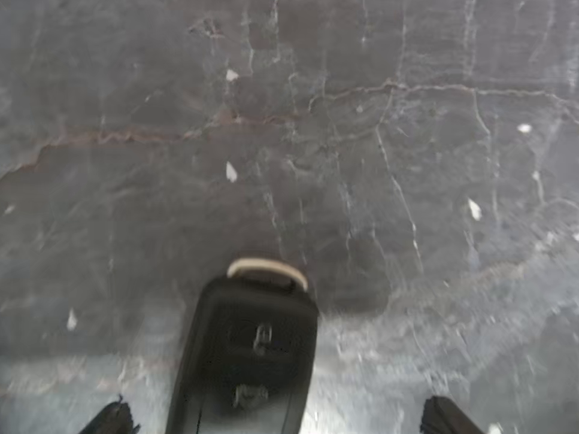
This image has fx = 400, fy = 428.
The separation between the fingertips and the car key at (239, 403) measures 1.1 cm.
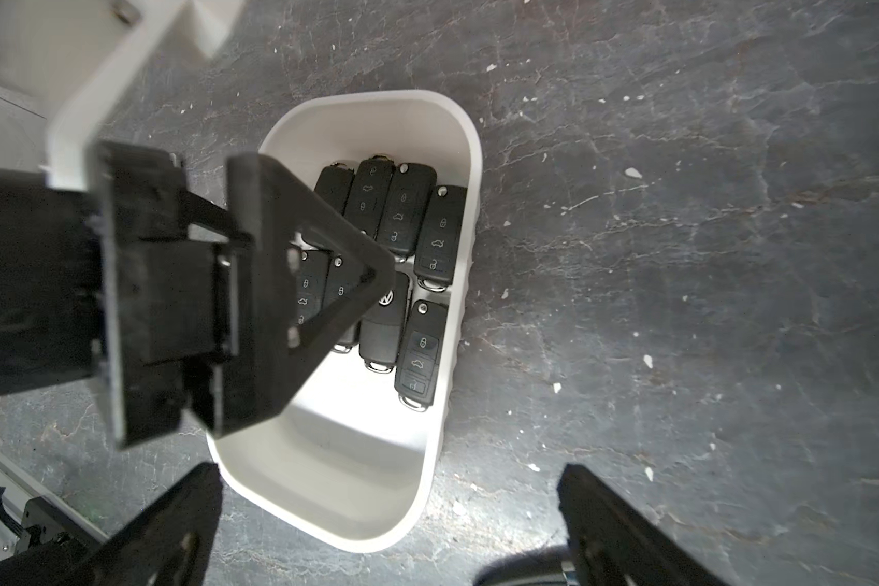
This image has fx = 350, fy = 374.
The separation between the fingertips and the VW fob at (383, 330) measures 14.9 cm.
